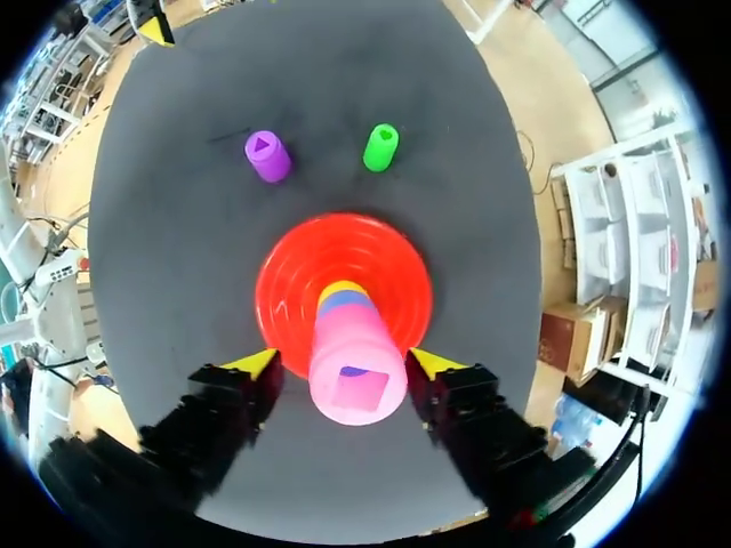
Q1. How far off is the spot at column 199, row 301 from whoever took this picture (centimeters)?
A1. roughly 23.2 centimeters

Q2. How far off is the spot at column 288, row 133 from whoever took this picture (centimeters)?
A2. roughly 22.9 centimeters

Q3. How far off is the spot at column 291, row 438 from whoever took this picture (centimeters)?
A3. roughly 24.4 centimeters

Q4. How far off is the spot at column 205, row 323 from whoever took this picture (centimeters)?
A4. roughly 23.4 centimeters

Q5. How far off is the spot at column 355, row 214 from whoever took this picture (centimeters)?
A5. roughly 23.6 centimeters

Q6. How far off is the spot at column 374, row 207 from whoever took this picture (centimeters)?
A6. roughly 23.7 centimeters

